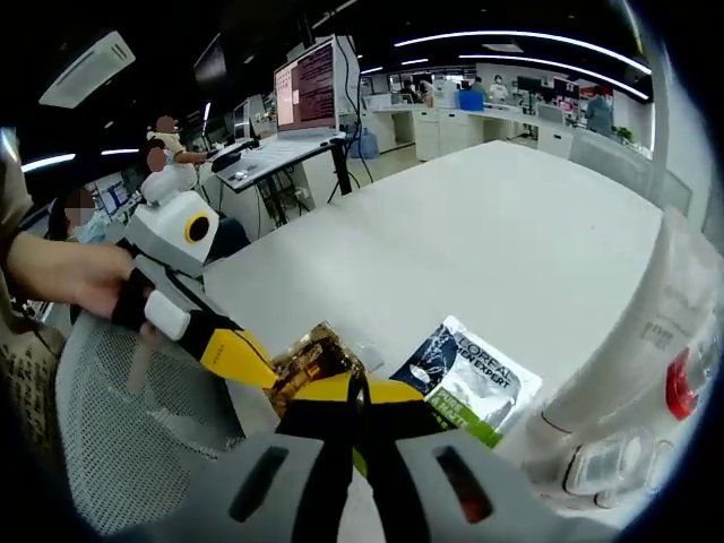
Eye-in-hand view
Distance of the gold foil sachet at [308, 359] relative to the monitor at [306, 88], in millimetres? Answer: 587 mm
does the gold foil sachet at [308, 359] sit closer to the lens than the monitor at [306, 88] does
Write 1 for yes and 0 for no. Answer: 1
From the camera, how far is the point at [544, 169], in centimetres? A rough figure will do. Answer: 51 cm
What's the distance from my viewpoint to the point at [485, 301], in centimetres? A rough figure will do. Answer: 23 cm
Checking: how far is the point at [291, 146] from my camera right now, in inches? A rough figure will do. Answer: 19 in
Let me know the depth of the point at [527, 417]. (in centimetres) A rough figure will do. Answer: 13 cm
